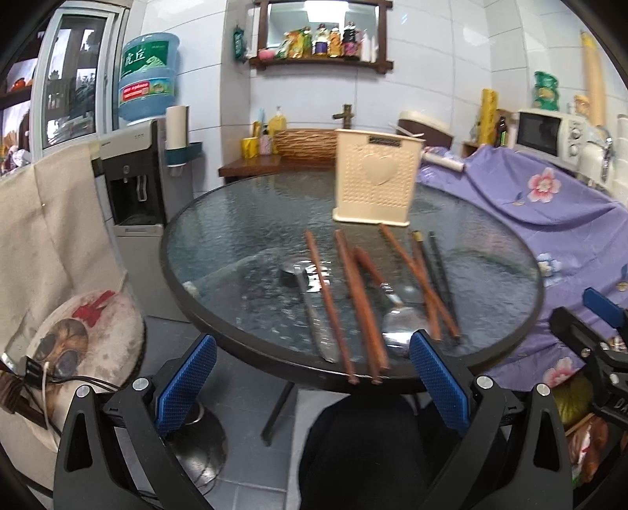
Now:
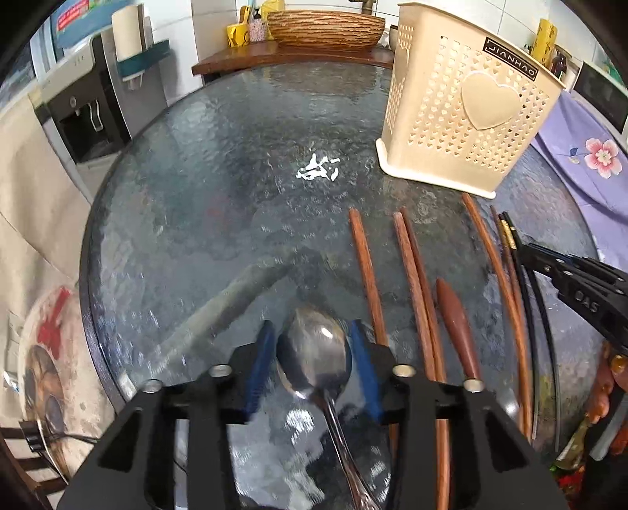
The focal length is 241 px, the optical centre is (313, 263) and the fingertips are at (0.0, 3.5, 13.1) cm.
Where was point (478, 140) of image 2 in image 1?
[380, 191]
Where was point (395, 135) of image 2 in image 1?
[337, 199]
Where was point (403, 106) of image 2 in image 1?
[337, 183]
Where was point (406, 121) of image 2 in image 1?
[339, 190]
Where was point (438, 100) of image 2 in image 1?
[352, 175]
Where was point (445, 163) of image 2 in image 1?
[366, 209]
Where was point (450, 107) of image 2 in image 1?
[359, 177]
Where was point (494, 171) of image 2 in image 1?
[398, 207]
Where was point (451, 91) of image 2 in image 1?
[357, 169]
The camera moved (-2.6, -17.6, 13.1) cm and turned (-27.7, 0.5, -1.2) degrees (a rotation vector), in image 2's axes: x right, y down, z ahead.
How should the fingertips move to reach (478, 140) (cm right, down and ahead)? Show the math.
Match in image 1: (380, 191)
Lens distortion: too large to triangulate
Estimated depth: about 14.7 cm
Right of the camera: about 13.8 cm
Down from the camera: about -10.4 cm
From the fingertips = (right, down, depth) - fingertips = (13.8, -10.4, 14.7) - (0.0, 3.5, 13.1) = (13.8, -13.9, 1.6) cm
Between the fingers? no
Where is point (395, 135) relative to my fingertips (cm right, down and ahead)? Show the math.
Match in image 1: (337, 199)
Lens distortion: too large to triangulate
Estimated depth: about 16.8 cm
Right of the camera: about 6.7 cm
Down from the camera: about -10.5 cm
From the fingertips = (right, down, depth) - fingertips = (6.7, -10.5, 16.8) - (0.0, 3.5, 13.1) = (6.7, -14.0, 3.7) cm
Between the fingers? no
